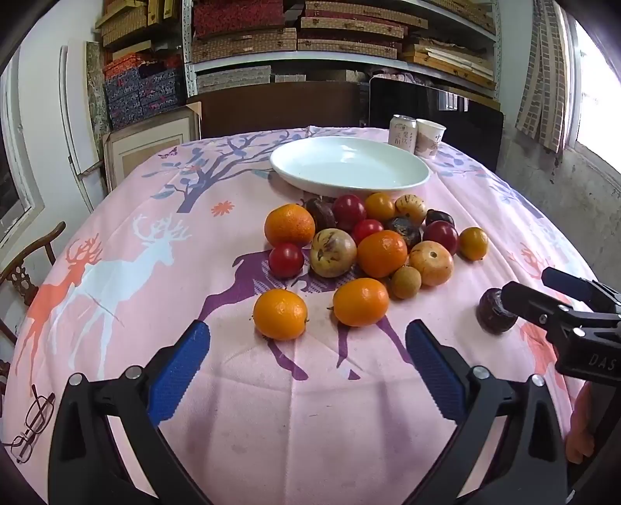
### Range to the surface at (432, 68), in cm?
89.7 cm or so.

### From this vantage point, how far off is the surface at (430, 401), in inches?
It's about 4.8 in away.

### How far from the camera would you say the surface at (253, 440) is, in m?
Estimated at 0.109 m.

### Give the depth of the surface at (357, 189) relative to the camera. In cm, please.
I'd estimate 26.2 cm.

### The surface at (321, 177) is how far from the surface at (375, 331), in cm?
Around 26.0 cm, point to point.

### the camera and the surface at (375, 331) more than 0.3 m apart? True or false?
False

